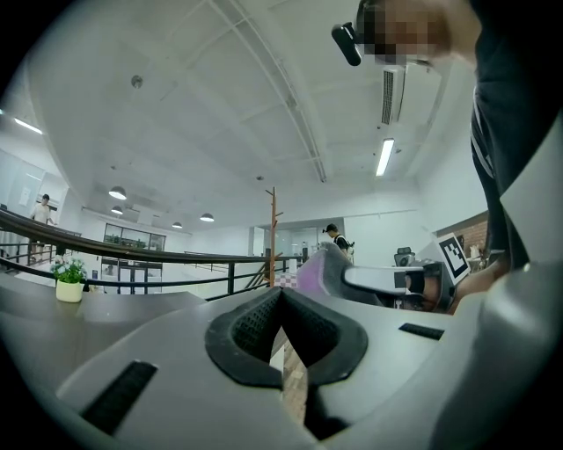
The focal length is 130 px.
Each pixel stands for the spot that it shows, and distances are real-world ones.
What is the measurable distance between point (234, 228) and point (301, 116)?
4.713 metres

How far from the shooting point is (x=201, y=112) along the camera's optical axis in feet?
6.651

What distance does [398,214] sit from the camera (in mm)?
3165

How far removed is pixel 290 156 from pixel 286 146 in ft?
1.328

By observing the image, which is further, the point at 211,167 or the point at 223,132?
the point at 211,167

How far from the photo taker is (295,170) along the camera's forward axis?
13.010 ft

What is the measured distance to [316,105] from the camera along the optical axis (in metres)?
1.924

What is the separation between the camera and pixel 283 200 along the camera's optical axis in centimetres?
472.3

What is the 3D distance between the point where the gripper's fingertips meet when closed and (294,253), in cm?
585.2

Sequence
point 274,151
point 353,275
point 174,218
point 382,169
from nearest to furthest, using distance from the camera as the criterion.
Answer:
point 353,275 < point 382,169 < point 274,151 < point 174,218

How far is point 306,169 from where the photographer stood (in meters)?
3.869

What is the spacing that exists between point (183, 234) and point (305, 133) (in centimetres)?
762.7

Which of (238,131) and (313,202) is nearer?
(238,131)

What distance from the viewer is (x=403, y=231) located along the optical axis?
3.020m

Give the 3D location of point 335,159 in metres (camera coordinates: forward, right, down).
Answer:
(3.328, 1.486, -1.726)

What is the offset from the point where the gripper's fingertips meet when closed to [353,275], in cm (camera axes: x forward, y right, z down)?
(3.9, 8.2, 1.4)

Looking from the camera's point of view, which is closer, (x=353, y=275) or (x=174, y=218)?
(x=353, y=275)

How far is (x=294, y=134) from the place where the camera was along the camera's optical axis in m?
2.718

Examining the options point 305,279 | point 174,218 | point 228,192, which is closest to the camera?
point 305,279

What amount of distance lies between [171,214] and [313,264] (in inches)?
316.51

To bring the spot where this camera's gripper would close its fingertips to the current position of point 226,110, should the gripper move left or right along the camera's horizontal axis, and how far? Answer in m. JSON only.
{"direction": "left", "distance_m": 1.098}

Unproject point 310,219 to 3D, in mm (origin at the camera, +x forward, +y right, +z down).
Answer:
(4236, 919, -90)

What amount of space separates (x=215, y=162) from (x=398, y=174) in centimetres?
564.5

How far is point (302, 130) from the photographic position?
245.6cm

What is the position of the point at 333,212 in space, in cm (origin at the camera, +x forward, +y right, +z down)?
(397.4, 162.2, -30.5)

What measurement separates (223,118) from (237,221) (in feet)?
12.593

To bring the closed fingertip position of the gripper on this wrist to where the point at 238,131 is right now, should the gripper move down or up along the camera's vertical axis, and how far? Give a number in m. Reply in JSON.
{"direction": "up", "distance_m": 2.096}
